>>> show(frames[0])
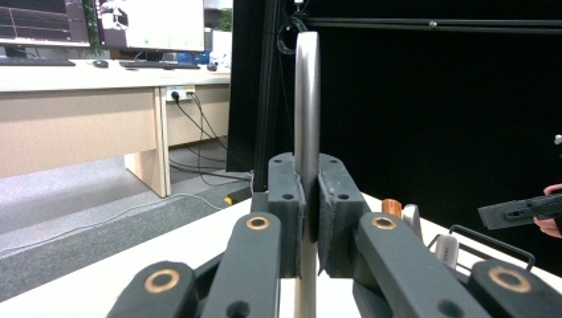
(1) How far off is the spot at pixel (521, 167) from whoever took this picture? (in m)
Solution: around 0.98 m
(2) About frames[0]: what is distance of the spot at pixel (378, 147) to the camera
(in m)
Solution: around 1.31 m
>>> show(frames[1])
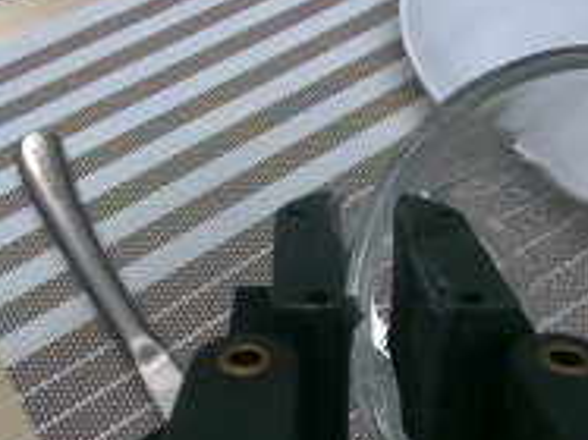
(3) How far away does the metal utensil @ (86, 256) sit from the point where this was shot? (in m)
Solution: around 0.24 m
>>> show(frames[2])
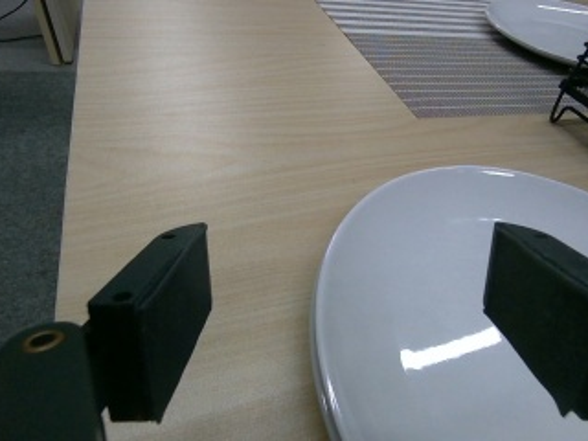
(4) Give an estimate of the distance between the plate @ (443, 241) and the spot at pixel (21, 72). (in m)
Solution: around 1.74 m
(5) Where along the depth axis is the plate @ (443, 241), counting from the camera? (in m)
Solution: around 0.19 m
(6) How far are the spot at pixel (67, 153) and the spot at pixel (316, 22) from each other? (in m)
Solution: around 1.06 m
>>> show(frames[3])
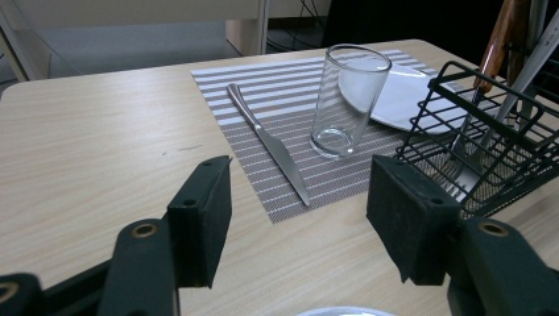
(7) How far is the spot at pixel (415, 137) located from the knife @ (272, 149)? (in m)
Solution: around 0.19 m
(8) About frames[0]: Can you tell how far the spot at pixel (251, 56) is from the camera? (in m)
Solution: around 1.49 m
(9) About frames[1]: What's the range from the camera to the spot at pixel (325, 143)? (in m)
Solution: around 0.26 m
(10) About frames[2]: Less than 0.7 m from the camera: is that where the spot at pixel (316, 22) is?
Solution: yes
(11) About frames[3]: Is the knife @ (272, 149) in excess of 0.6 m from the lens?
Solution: no
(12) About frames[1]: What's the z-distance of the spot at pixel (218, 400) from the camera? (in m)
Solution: around 0.07 m
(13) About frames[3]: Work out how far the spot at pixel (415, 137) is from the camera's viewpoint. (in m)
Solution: around 0.37 m
